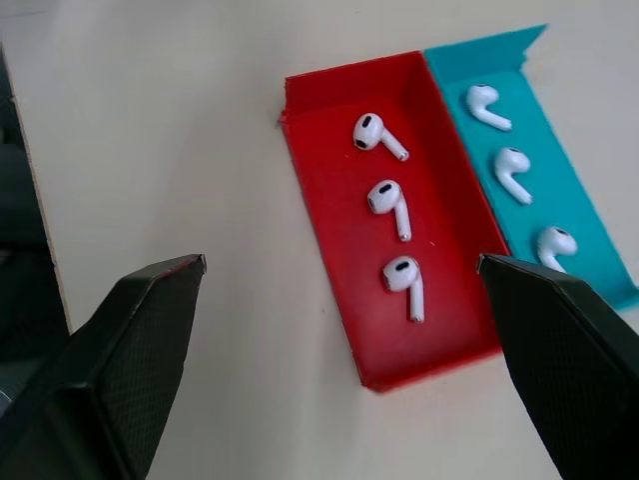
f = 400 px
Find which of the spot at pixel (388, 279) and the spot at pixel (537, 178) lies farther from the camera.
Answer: The spot at pixel (537, 178).
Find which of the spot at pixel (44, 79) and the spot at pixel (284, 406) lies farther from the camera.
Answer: The spot at pixel (44, 79).
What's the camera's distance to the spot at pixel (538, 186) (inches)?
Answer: 9.3 inches.
